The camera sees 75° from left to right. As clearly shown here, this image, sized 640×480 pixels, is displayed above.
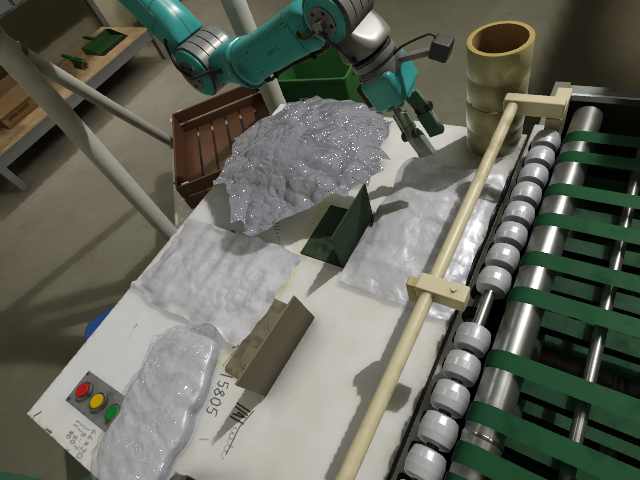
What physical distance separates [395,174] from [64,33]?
10.867 ft

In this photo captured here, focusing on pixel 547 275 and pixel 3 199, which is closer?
pixel 547 275

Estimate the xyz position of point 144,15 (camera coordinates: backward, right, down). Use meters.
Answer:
(-0.799, -0.334, -0.428)

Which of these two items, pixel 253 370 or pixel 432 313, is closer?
pixel 253 370

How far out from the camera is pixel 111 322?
2.400ft

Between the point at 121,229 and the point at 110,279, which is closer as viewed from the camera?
the point at 110,279

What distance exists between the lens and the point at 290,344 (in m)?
0.59

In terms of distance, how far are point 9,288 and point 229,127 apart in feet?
4.38

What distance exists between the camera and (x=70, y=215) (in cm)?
225.9

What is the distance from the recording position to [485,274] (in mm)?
488

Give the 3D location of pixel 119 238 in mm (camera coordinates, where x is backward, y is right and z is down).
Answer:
(-2036, -974, -7)

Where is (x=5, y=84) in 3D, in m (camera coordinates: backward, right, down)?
(-2.630, -1.974, -0.976)

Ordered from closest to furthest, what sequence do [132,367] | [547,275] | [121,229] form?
[547,275] < [132,367] < [121,229]

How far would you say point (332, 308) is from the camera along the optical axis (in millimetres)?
631

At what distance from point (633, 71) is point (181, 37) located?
1.90m

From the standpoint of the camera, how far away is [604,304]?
1.450 feet

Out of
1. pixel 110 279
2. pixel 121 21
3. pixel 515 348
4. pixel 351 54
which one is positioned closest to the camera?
pixel 515 348

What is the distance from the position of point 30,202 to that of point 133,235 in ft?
3.01

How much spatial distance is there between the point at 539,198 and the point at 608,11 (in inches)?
85.76

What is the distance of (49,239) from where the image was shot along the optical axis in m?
2.18

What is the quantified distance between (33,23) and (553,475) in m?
3.69

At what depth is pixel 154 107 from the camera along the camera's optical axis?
8.925ft

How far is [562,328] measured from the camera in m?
0.46
